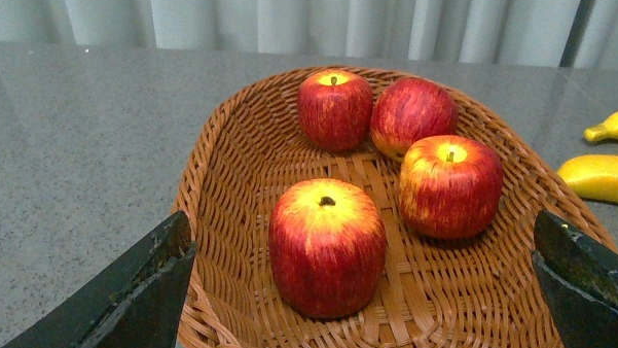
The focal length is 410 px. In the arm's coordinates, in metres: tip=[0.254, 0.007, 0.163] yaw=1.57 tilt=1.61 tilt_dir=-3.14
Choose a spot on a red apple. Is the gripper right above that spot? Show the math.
Red apple: at (326, 230)
Where the gripper would land: below the image
Error right in the image ~ -0.002 m
Error up in the image ~ 0.084 m
Image right, in the arm's axes = (cos(yaw), sin(yaw)) = (cos(1.57), sin(1.57)) = (0.001, 1.000)
Image up, in the arm's axes = (-sin(yaw), cos(yaw)) = (-1.000, 0.001)
Move = error right * image right + error up * image up = -0.002 * (0.001, 1.000) + 0.084 * (-1.000, 0.001) = (-0.084, -0.002) m
Goal = tip + move = (0.254, 0.007) + (-0.084, -0.002) = (0.170, 0.005) m
Distance to move = sqrt((-0.084)**2 + (-0.002)**2) = 0.084 m
Lined up (within 0.02 m)? 0.084 >= 0.02, so no
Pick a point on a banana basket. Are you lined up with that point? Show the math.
Banana basket: at (457, 305)
Where the gripper would land: below the image
Error right in the image ~ 0.079 m
Error up in the image ~ 0.088 m
Image right, in the arm's axes = (cos(yaw), sin(yaw)) = (cos(1.57), sin(1.57)) = (0.001, 1.000)
Image up, in the arm's axes = (-sin(yaw), cos(yaw)) = (-1.000, 0.001)
Move = error right * image right + error up * image up = 0.079 * (0.001, 1.000) + 0.088 * (-1.000, 0.001) = (-0.088, 0.079) m
Goal = tip + move = (0.254, 0.007) + (-0.088, 0.079) = (0.166, 0.086) m
Distance to move = sqrt((-0.088)**2 + 0.079**2) = 0.118 m
Lined up (within 0.02 m)? 0.118 >= 0.02, so no
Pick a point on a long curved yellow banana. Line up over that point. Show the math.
Long curved yellow banana: at (605, 178)
Where the gripper would land: below the image
Error right in the image ~ 0.237 m
Error up in the image ~ 0.204 m
Image right, in the arm's axes = (cos(yaw), sin(yaw)) = (cos(1.57), sin(1.57)) = (0.001, 1.000)
Image up, in the arm's axes = (-sin(yaw), cos(yaw)) = (-1.000, 0.001)
Move = error right * image right + error up * image up = 0.237 * (0.001, 1.000) + 0.204 * (-1.000, 0.001) = (-0.204, 0.237) m
Goal = tip + move = (0.254, 0.007) + (-0.204, 0.237) = (0.050, 0.244) m
Distance to move = sqrt((-0.204)**2 + 0.237**2) = 0.313 m
Lined up to begin with (within 0.02 m)? 0.313 >= 0.02, so no
